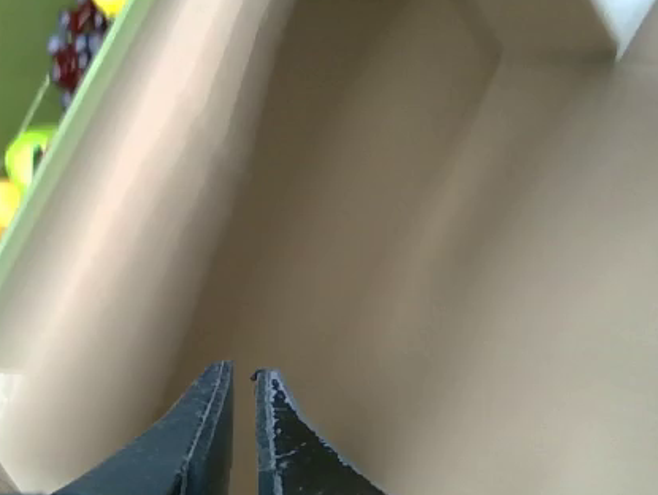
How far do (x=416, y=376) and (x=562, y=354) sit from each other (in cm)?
7.1

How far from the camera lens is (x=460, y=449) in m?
0.296

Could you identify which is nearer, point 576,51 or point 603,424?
point 603,424

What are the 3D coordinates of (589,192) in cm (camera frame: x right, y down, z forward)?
(12.0, -2.5, 29.8)

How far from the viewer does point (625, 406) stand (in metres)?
0.264

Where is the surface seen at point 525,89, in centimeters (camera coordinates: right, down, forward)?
(10.0, -8.1, 33.0)

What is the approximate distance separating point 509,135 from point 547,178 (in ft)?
0.105

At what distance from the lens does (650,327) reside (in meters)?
0.268

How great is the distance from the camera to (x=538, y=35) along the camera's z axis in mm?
326

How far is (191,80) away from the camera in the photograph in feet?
0.661

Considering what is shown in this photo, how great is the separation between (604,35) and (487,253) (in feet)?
0.387

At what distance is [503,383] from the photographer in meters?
0.294

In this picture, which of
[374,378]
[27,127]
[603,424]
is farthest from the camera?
[27,127]

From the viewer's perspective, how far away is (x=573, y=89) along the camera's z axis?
0.317m

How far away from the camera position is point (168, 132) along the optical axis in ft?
0.666

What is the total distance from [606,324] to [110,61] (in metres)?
0.240

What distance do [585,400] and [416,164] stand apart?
141 millimetres

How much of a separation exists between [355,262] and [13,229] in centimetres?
17.0

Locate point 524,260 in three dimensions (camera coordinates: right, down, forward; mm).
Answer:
(93, 7, 305)

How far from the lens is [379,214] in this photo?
333 mm

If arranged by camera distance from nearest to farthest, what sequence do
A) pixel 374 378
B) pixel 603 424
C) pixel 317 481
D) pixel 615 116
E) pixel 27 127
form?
pixel 317 481
pixel 603 424
pixel 615 116
pixel 374 378
pixel 27 127

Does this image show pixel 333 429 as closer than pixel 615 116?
No

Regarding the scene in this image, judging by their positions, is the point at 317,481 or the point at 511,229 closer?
the point at 317,481
